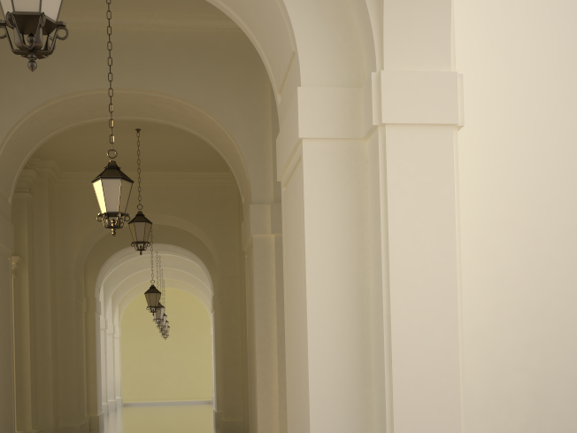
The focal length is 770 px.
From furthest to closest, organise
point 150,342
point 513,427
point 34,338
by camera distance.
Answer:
point 150,342 > point 34,338 > point 513,427

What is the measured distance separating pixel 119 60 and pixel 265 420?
17.7 feet

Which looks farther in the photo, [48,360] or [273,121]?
[48,360]

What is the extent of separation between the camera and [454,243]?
6265 millimetres

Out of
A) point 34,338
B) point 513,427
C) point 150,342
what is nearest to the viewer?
point 513,427

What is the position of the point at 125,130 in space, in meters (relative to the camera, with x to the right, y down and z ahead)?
(-3.32, -1.71, 16.23)

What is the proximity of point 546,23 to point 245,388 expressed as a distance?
11574 mm

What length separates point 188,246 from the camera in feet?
78.5

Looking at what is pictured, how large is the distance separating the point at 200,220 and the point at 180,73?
8.52 m

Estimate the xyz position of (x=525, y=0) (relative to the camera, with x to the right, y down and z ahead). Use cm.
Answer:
(248, -222, 877)

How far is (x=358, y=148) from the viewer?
6729mm

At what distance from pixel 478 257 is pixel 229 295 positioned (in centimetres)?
1178

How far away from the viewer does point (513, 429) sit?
7.86 meters

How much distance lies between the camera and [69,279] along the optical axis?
61.9 ft

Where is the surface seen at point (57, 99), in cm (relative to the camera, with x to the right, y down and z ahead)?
(-323, -161, 1123)

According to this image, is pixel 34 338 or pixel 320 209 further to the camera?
pixel 34 338

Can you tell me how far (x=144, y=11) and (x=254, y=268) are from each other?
3790mm

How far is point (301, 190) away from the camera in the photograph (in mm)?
6746

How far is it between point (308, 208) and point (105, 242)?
1801 centimetres

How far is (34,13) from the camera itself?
4.27 m

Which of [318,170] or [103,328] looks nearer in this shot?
[318,170]

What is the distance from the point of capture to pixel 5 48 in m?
11.1

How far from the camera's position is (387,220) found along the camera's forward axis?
6257mm
